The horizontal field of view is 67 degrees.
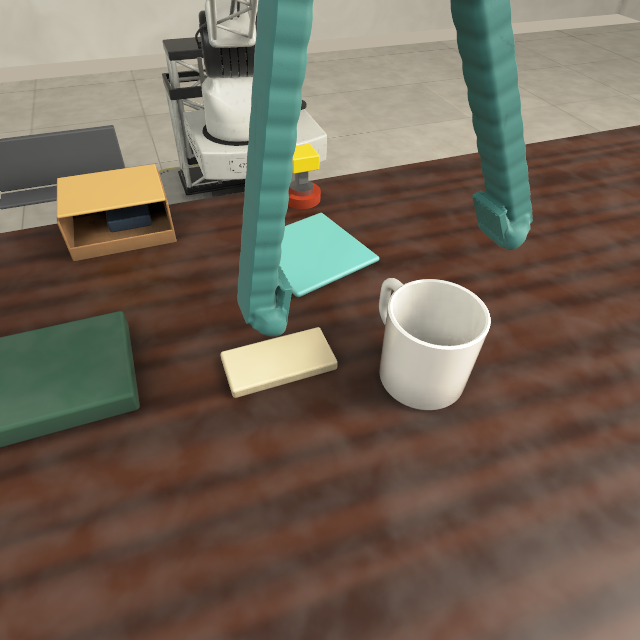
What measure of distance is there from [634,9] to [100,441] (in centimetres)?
603.3

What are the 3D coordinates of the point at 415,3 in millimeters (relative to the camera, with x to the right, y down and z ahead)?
(783, -2596, 3984)

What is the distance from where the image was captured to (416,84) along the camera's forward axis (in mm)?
3240

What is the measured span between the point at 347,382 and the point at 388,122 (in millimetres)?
2622

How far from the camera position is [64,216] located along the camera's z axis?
1.887ft

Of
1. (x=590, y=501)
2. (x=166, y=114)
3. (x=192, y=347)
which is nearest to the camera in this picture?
(x=590, y=501)

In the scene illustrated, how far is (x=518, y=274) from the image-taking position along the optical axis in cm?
61.9

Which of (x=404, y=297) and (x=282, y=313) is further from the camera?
(x=404, y=297)

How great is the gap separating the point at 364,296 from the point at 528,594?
338mm

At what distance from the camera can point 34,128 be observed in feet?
8.638

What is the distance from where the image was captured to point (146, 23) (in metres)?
3.416

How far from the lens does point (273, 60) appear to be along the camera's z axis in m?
0.252

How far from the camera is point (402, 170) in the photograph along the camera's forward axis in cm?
80.8

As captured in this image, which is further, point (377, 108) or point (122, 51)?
point (122, 51)

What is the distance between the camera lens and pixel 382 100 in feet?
9.932

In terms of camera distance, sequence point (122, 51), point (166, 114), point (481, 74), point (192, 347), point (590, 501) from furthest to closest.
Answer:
point (122, 51) → point (166, 114) → point (192, 347) → point (590, 501) → point (481, 74)

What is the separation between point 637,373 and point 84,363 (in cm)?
55.9

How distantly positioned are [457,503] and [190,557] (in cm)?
21.7

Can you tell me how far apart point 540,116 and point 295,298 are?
2941 millimetres

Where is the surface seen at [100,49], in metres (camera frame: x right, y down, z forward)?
(-1.546, -1.906, 3.422)

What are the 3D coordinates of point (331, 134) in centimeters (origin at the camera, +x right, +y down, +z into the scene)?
(6.3, -101.7, 266.3)

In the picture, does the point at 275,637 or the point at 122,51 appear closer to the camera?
the point at 275,637

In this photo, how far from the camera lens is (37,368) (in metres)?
0.461
